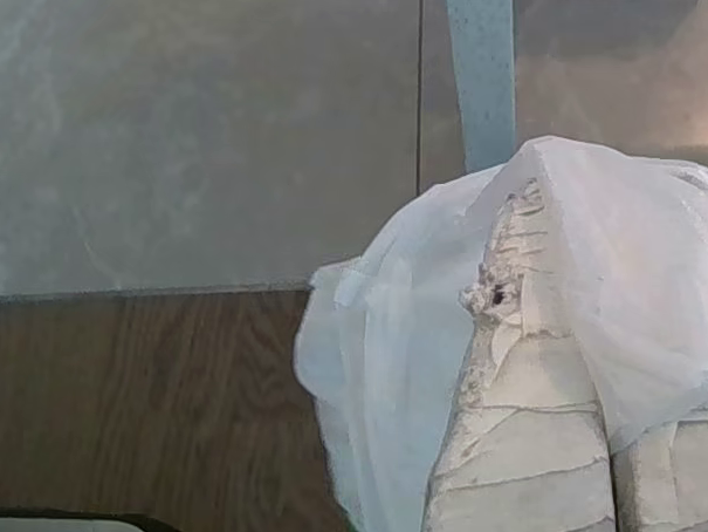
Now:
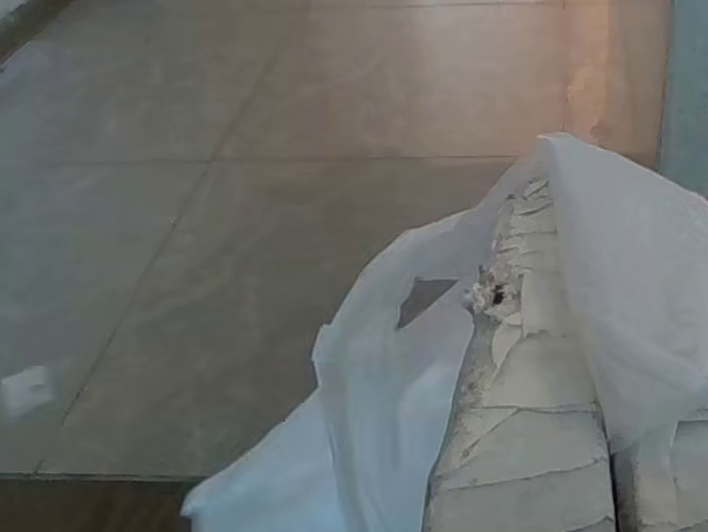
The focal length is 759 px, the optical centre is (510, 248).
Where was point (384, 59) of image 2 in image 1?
out of view
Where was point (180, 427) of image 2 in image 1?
out of view
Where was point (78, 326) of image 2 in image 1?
out of view
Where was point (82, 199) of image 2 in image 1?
out of view
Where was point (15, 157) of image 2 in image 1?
out of view
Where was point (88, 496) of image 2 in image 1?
out of view
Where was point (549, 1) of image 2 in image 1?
out of view
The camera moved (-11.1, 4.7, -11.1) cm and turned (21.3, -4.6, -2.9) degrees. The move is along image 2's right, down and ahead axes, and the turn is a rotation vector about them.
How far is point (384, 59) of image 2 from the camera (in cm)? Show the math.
Match in image 1: out of view, so can't triangulate
Estimated depth ≈ 156.1 cm
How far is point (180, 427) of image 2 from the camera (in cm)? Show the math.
Match in image 1: out of view, so can't triangulate
Estimated depth ≈ 89.5 cm
